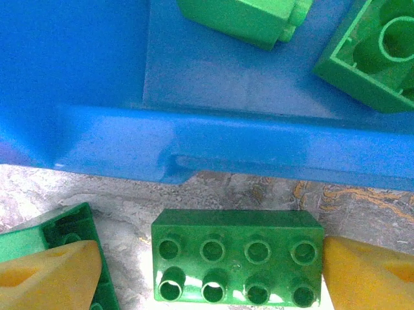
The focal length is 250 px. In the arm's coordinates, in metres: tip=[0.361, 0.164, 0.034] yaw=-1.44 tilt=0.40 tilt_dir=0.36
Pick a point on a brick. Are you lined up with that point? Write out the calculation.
Brick: pixel (236, 255)
Where the gripper would land: (210, 251)
Gap right in the image ≈ 0.009 m
Gap up in the image ≈ -0.002 m
Image right, in the arm's axes = (cos(yaw), sin(yaw)) = (cos(-1.44), sin(-1.44)) = (0.130, -0.991)
Image up, in the arm's axes = (-sin(yaw), cos(yaw)) = (0.991, 0.130)
Move = gap right · image right + gap up · image up = 0.009 · (0.130, -0.991) + (-0.002) · (0.991, 0.130) = (-0.001, -0.009) m
Goal = tip + move = (0.361, 0.164) + (-0.001, -0.009) = (0.360, 0.155) m
Length of the move = √((-0.001)² + (-0.009)²) = 0.009 m
Lined up (within 0.02 m)? 0.009 < 0.02, so yes
